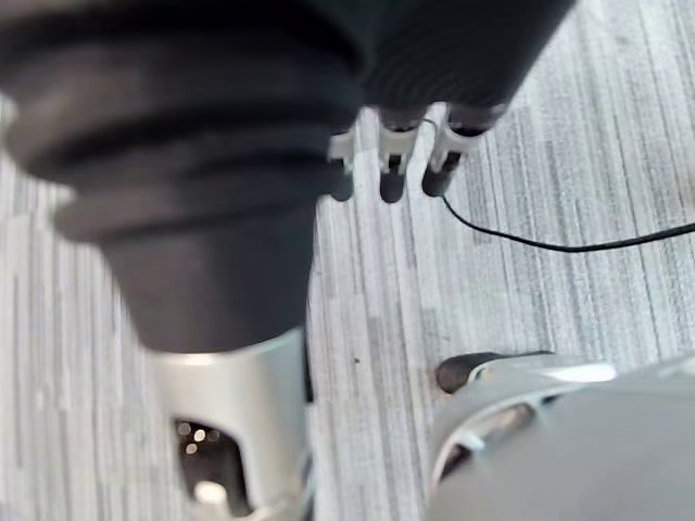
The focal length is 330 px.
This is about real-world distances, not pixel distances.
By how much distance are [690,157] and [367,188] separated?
1.647 feet

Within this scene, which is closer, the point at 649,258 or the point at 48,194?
the point at 649,258

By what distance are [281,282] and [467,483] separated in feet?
0.57

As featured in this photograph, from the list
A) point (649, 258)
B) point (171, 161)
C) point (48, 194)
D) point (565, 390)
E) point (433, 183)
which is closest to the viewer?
point (171, 161)

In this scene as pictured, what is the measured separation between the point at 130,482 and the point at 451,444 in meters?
0.89

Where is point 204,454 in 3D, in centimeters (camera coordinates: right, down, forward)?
(-2.8, 3.8, 6.8)

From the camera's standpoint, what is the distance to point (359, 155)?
2.214ft

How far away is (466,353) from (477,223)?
8.85 inches

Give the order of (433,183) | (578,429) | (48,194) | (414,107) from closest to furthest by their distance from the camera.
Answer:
(414,107), (578,429), (433,183), (48,194)

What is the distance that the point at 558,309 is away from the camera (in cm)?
51.0

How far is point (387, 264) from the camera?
2.023 ft

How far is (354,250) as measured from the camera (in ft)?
2.12

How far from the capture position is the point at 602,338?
48.5 centimetres

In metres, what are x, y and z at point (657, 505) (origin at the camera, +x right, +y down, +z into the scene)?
(0.076, 0.056, 0.075)

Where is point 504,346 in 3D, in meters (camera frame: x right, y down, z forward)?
(0.267, 0.122, 0.528)

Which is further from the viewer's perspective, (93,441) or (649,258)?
(93,441)

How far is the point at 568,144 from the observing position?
1.769ft

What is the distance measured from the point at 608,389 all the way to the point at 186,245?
168mm

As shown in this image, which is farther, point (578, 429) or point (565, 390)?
point (565, 390)

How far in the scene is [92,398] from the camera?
2.798 ft

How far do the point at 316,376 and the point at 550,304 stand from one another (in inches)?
16.66

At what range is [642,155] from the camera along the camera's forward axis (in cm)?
50.0

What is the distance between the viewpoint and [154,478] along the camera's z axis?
0.74 m
